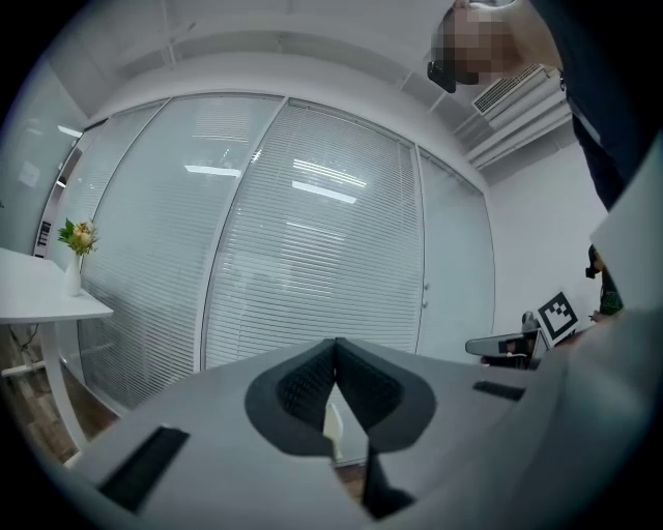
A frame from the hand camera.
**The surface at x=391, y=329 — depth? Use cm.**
69.1 centimetres

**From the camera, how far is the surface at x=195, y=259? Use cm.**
47.6 centimetres

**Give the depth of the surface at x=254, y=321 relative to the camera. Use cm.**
54.3 centimetres

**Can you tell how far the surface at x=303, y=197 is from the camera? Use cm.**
63.2 centimetres

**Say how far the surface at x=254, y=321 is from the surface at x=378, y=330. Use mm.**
535 millimetres

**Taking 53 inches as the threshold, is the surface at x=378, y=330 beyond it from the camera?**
No

